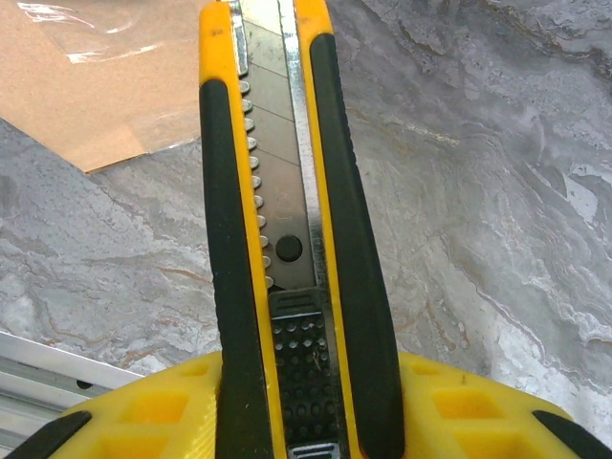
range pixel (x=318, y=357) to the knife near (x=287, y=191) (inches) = 1.4
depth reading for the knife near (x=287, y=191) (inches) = 3.1
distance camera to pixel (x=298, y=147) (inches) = 3.2
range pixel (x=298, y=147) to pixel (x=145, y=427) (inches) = 2.4
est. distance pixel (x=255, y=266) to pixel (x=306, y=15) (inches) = 2.2
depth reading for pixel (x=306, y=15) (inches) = 3.2
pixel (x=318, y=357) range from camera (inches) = 3.0
